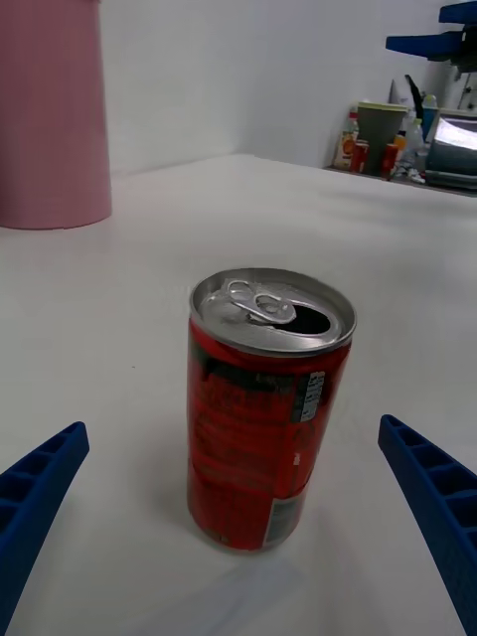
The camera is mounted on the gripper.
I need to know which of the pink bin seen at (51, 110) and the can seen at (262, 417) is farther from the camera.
the pink bin
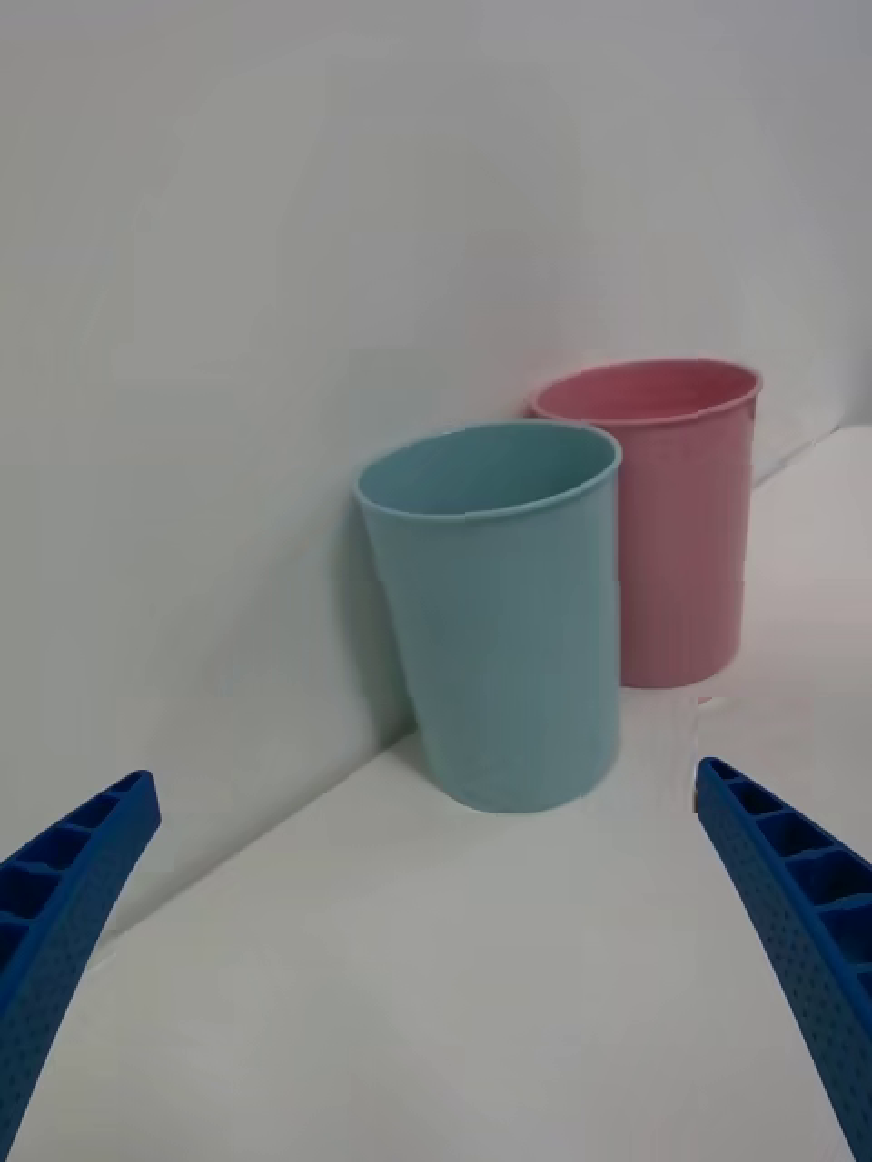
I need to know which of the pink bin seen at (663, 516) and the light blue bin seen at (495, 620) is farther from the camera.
the pink bin
